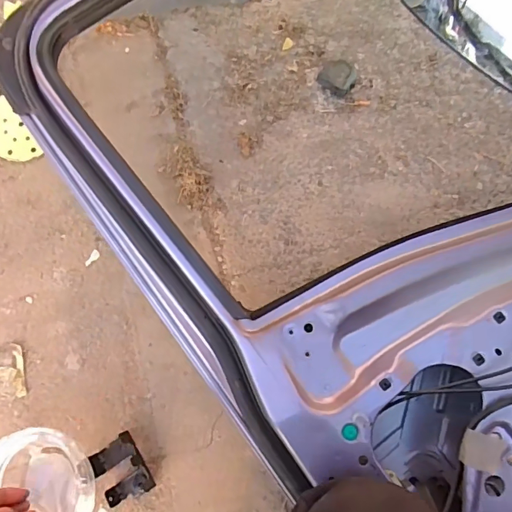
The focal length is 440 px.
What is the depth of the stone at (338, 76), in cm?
86.8
